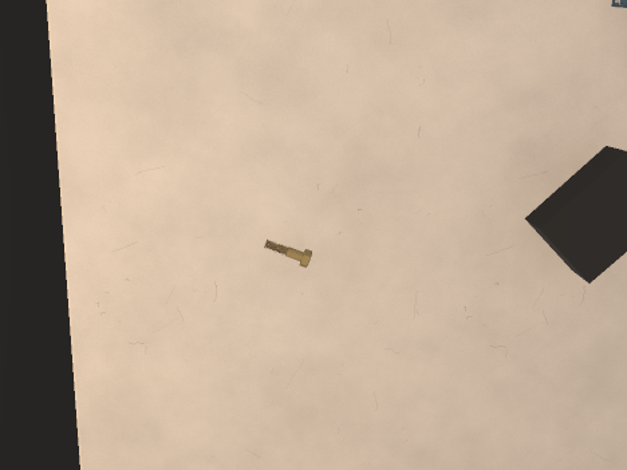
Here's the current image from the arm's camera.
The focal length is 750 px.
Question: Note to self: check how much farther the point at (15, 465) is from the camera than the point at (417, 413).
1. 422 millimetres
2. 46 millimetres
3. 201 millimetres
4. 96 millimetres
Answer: 3

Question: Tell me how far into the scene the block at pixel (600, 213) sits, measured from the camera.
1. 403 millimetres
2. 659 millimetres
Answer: 1

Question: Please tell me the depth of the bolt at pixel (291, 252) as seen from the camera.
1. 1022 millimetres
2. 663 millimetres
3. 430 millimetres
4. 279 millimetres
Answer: 3

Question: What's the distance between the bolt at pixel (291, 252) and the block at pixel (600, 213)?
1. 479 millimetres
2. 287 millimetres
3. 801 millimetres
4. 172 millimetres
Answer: 4

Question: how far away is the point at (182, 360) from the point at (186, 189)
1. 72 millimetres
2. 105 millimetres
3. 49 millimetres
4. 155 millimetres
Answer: 2

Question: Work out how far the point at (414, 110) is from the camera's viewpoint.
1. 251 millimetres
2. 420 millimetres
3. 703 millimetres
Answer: 2

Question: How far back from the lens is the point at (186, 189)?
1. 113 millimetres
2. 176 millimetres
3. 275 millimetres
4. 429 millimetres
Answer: 4

